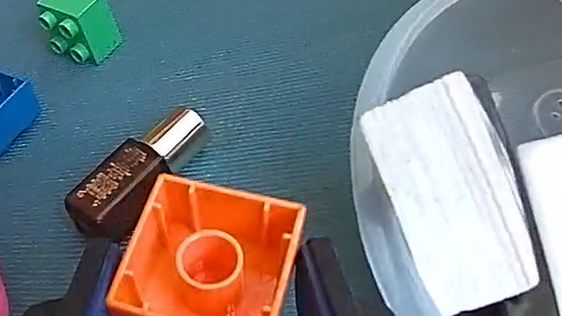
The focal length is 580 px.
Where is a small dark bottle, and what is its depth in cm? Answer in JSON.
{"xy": [105, 205], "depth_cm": 19.3}
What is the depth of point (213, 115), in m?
0.242
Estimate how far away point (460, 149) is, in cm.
13.2
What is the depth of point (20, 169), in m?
0.237
